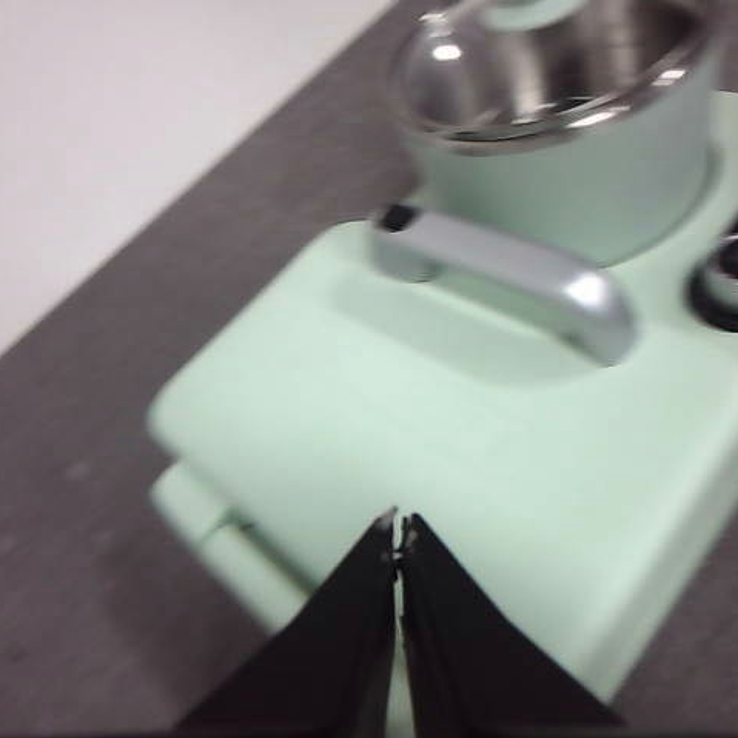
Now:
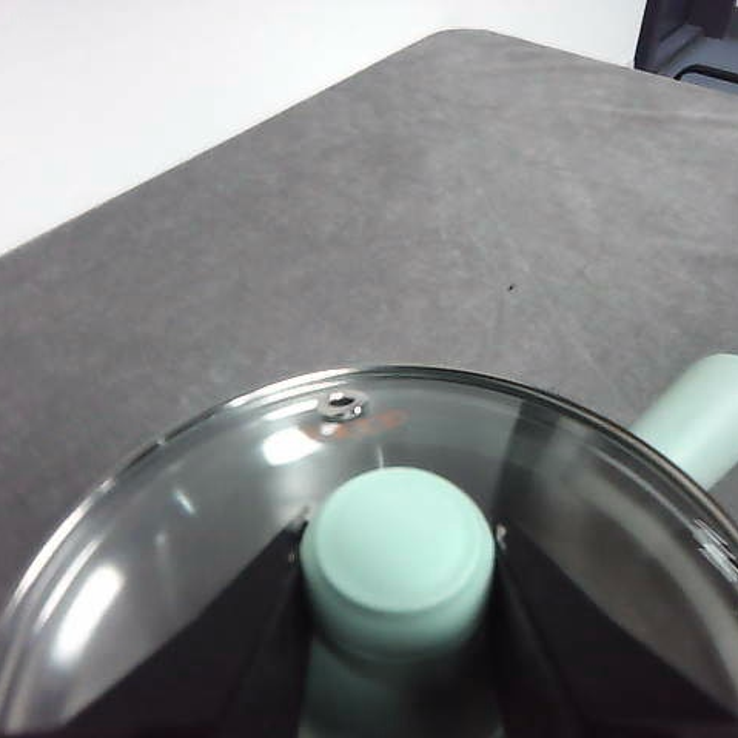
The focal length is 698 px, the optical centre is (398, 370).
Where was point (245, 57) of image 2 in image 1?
out of view
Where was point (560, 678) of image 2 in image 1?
on the gripper
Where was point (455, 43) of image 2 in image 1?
out of view
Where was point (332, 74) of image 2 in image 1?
out of view
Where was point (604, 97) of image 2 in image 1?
out of view
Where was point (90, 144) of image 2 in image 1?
out of view
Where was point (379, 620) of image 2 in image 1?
out of view
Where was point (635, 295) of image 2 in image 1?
out of view
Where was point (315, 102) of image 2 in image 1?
out of view
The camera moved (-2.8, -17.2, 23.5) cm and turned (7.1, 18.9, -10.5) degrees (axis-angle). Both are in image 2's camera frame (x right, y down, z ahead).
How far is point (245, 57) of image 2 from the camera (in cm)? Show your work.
In image 1: out of view, so can't triangulate
Estimated depth ≈ 56.7 cm
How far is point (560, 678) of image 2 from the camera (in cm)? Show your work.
In image 1: it moves with the camera, so can't triangulate
Estimated depth ≈ 7.4 cm
